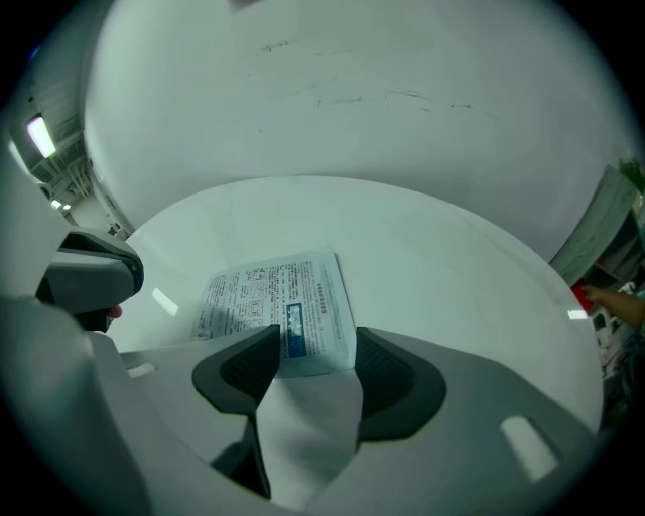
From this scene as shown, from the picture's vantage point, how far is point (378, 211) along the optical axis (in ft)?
0.71

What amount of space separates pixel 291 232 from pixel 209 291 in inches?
4.87

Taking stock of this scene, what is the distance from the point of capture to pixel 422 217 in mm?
199

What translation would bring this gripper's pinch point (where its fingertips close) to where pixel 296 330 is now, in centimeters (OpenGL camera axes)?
(-1.2, -0.5, -0.5)

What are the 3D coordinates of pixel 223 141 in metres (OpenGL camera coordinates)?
(-0.282, 0.327, -0.330)

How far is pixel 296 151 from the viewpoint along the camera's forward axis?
1.039 feet

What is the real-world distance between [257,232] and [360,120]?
28.5cm

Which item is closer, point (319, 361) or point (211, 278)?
point (319, 361)

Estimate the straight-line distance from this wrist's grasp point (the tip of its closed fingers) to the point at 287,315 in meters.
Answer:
0.03

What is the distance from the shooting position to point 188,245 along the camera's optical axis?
213mm

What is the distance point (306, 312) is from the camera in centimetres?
12.0

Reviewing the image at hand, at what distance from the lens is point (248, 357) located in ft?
0.24

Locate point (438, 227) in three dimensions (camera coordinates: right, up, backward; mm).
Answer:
(164, 40, -181)

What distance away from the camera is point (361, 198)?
0.25 meters

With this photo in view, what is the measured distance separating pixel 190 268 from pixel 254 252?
0.331 feet

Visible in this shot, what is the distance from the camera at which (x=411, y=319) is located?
10.8 cm

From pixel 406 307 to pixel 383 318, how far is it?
0.077 ft

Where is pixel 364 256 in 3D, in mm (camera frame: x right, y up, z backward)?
(45, -1, -158)

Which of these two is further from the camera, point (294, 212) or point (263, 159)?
point (263, 159)

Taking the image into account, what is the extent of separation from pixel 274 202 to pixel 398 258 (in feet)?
0.76

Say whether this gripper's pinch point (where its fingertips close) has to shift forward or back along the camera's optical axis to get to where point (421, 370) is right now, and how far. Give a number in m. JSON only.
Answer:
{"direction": "back", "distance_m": 0.058}

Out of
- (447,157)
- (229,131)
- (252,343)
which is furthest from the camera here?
(229,131)

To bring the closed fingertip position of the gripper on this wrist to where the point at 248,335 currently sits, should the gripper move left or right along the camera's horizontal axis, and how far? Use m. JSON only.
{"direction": "left", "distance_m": 0.044}

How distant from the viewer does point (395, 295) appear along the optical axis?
12.4cm

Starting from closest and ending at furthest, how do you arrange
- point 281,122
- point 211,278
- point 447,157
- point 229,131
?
point 211,278
point 447,157
point 281,122
point 229,131

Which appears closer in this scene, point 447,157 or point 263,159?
point 447,157

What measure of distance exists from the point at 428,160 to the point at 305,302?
1.144 ft
